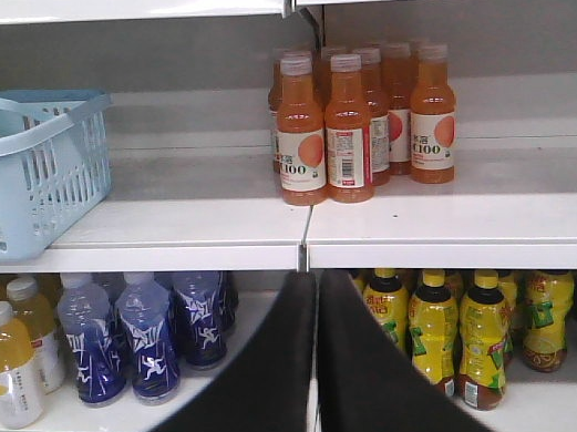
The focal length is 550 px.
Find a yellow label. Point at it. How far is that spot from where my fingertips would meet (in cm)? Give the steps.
Where the fingertips would meet: at (317, 311), depth: about 12.0 cm
Yellow label: at (433, 319), depth: about 74.2 cm
Ahead = object depth - fingertip depth = 74.2 - 12.0 = 62.2 cm
Right of the fingertips: about 15.7 cm
Down from the fingertips: about 16.5 cm
Straight-line distance = sqrt(ahead^2 + right^2 + down^2) = sqrt(62.2^2 + 15.7^2 + 16.5^2) = 66.2 cm
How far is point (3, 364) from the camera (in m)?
0.753
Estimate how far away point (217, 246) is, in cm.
66.0
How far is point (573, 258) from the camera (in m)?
0.616
